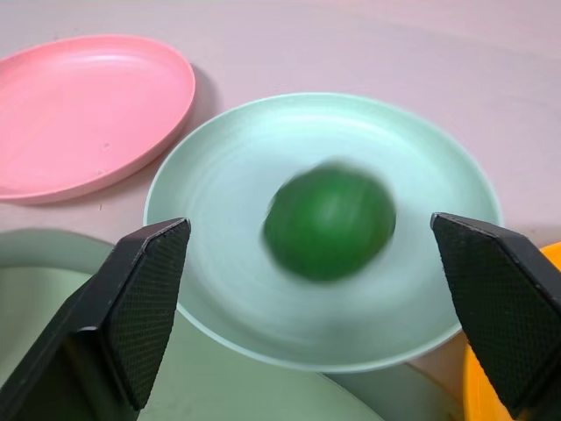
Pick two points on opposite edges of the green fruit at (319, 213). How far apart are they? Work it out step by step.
Real size ≈ 6.0 cm
Edges: (288, 182), (368, 262)
Apparent size = sqrt((368 - 288)^2 + (262 - 182)^2) = 113 px
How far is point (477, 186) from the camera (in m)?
0.194
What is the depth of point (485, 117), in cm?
25.7
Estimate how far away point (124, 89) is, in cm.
29.2
